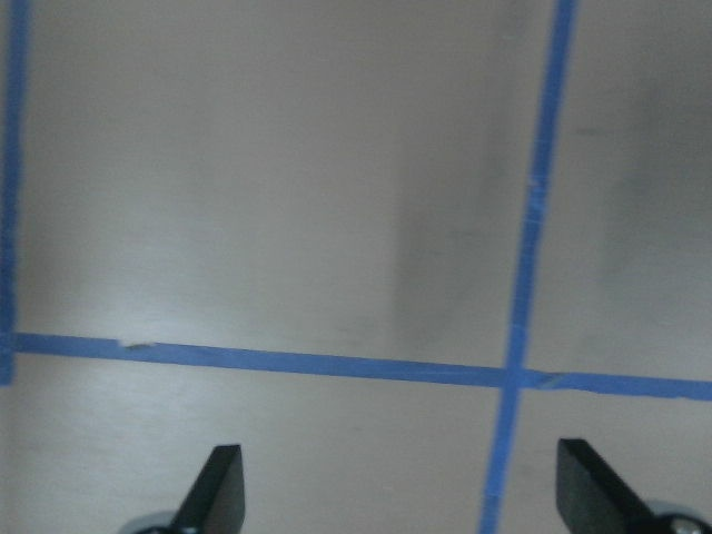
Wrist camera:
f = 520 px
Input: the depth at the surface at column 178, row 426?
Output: approximately 25.5 cm
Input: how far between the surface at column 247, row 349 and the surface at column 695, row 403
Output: approximately 22.4 cm
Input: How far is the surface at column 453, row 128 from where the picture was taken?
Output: approximately 23.8 cm
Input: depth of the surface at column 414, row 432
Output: approximately 25.7 cm
